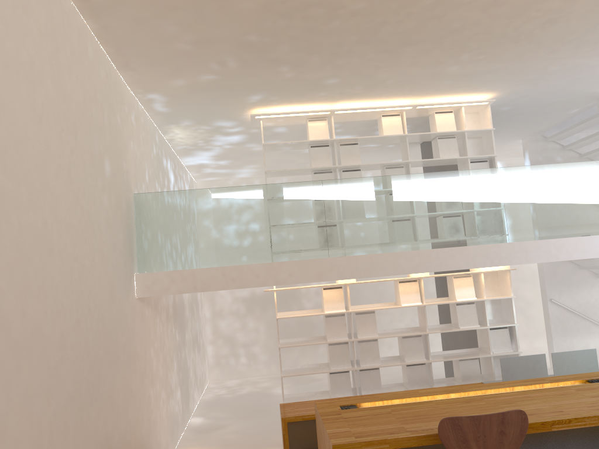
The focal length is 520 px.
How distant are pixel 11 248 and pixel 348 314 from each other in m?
4.33

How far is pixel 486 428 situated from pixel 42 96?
2867 mm

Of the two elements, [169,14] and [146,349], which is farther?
[146,349]

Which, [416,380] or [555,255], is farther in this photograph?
[416,380]

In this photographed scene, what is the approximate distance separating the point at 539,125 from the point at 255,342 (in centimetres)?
629

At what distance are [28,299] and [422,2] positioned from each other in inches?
138

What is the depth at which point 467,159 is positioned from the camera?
252 inches

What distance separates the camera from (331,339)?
6.08m

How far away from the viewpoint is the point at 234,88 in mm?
5398

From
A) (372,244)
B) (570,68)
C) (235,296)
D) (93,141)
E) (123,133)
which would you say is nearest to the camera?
(93,141)

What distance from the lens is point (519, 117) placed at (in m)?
7.53

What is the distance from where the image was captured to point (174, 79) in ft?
16.4

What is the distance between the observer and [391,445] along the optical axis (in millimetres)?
2233

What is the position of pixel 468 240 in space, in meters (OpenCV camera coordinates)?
(1.68, 0.16, 5.15)

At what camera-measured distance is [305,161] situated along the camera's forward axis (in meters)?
9.28

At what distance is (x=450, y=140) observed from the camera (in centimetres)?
647

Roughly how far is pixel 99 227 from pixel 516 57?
14.0 ft

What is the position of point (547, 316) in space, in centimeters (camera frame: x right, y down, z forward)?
(411, 153, 860)

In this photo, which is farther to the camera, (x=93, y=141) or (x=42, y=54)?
(x=93, y=141)

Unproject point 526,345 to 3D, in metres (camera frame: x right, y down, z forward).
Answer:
(4.56, 2.44, 10.42)

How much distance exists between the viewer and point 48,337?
280 cm

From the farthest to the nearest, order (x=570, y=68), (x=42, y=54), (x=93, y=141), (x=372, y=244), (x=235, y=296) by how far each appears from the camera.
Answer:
(x=235, y=296), (x=570, y=68), (x=372, y=244), (x=93, y=141), (x=42, y=54)

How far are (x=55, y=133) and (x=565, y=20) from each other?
4267 millimetres
